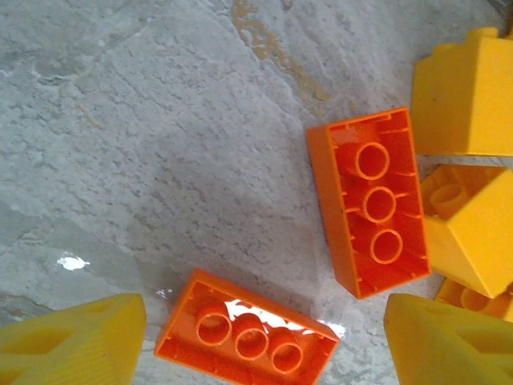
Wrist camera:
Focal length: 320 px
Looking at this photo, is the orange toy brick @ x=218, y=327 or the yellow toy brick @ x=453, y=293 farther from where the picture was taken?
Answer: yellow toy brick
